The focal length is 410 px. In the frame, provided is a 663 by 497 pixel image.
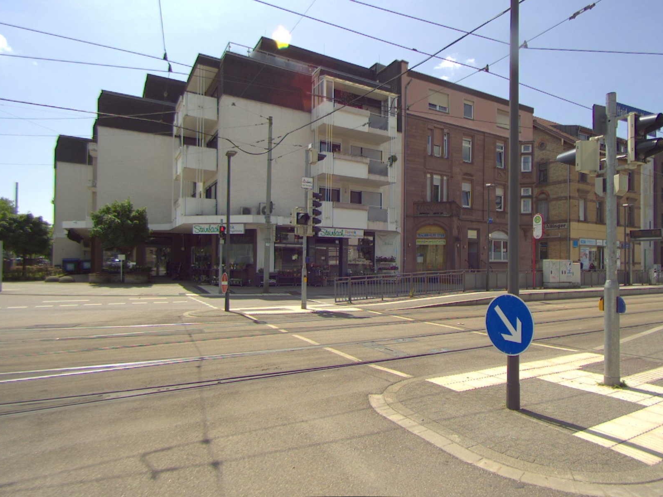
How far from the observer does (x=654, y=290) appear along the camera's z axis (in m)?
20.3

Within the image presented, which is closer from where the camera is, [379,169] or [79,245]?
[379,169]

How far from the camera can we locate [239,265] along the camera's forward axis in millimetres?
23178

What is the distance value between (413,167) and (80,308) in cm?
2230

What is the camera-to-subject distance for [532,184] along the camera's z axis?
40.8 m

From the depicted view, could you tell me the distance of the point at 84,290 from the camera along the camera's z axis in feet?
61.4

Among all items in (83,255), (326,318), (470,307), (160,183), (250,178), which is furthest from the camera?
(83,255)

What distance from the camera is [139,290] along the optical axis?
19.1 m

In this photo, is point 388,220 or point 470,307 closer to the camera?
point 470,307

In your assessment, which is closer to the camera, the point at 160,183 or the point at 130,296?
the point at 130,296

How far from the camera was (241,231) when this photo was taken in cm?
2468

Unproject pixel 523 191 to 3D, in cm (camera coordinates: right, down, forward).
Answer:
(1640, -470, 3400)

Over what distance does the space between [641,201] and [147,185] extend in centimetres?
5058

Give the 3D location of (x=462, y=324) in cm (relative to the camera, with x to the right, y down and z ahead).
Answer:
(312, 174, 950)

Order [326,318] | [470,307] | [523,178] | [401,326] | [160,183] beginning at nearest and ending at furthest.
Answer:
[401,326], [326,318], [470,307], [160,183], [523,178]

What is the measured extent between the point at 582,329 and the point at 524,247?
91.6ft

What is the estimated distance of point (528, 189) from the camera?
111 ft

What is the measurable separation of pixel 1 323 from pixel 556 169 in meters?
42.2

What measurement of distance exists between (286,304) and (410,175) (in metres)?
18.2

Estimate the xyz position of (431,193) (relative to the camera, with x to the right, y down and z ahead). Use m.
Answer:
(7.34, -3.90, 29.66)

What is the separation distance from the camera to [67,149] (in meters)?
39.8

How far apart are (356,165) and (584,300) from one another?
1410cm

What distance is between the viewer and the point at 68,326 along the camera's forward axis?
29.2 feet
